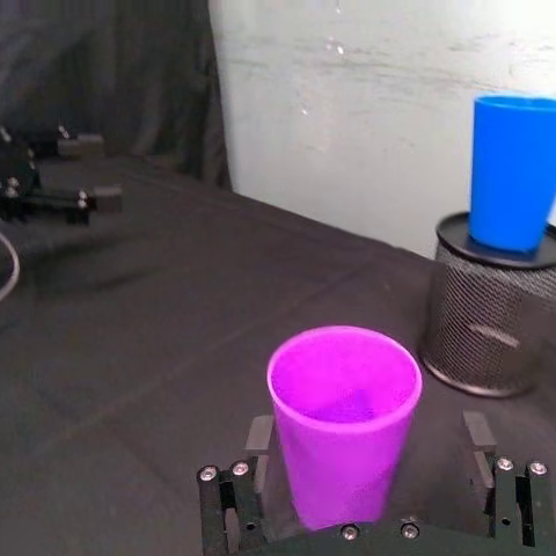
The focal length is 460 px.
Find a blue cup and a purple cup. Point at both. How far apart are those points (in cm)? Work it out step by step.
Blue cup: pixel (525, 141), depth ≈ 23.9 cm
Purple cup: pixel (344, 382), depth ≈ 22.4 cm
Offset in the image plane ≈ 15.6 cm
Depth offset = 23.9 - 22.4 = 1.5 cm
Total distance = √(offset in the image plane² + depth offset²) = √(15.6² + 1.5²) = 15.7 cm
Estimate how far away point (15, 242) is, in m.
0.481
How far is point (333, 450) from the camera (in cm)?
16.7
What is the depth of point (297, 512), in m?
0.218
